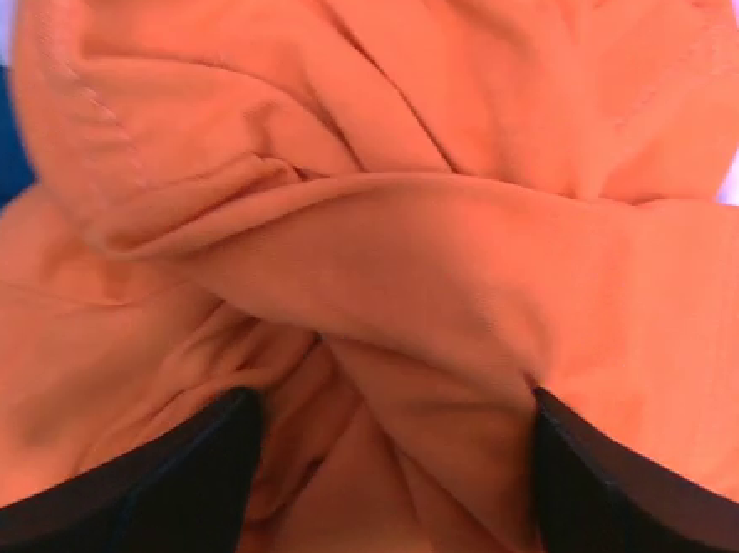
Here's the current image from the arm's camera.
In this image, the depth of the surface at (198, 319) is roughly 14.2 cm.
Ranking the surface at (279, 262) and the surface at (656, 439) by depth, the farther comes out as the surface at (656, 439).
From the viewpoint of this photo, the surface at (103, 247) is 12.4 cm away.
